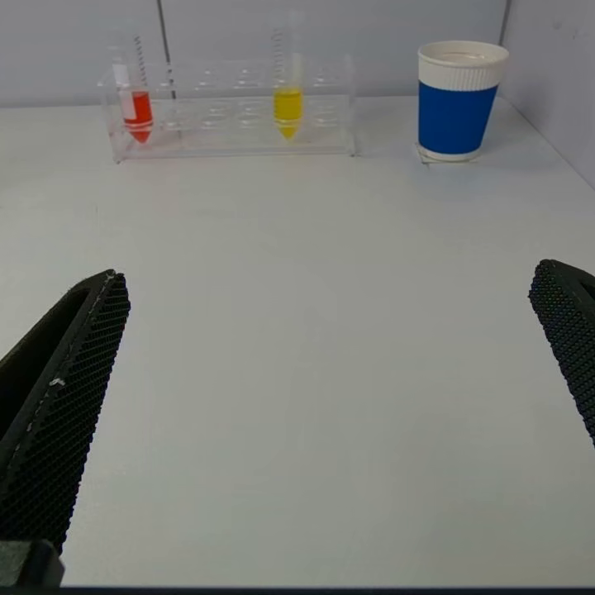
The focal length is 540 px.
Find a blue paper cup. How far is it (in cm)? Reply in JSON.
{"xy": [462, 64], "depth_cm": 43.9}
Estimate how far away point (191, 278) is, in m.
0.369
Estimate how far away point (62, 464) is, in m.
0.087
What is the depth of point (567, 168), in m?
0.487
